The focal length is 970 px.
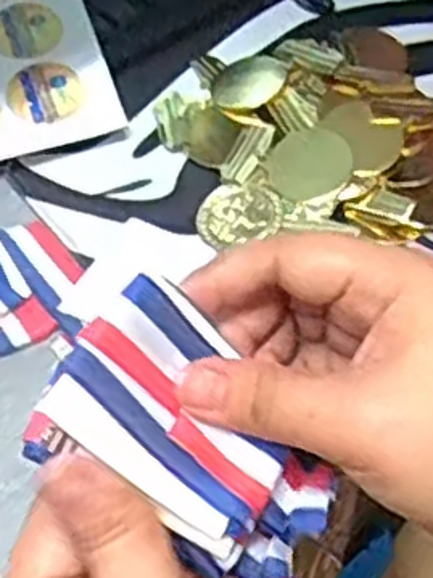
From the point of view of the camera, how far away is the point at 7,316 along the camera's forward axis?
471 millimetres

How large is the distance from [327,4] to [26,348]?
28.1cm

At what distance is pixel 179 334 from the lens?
0.285 m

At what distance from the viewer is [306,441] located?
27.2cm

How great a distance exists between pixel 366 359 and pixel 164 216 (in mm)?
243

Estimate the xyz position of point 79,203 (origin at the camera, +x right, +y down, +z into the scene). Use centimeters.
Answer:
(-7.2, -4.5, 51.5)

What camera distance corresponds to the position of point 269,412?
0.276 metres

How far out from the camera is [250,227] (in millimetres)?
490

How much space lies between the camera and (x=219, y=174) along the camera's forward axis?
0.512 meters

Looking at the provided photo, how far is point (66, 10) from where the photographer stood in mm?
563

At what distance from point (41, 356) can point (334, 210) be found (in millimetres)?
161

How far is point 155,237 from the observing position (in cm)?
49.4

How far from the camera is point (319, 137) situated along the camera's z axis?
1.658 ft

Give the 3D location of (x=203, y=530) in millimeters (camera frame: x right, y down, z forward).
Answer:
(-3, 71, 287)

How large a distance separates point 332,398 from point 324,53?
0.313 m

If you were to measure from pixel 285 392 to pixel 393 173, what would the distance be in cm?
25.1

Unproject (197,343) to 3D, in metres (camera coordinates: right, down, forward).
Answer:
(-0.006, 0.016, 0.289)

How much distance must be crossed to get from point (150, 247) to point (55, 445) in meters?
0.231
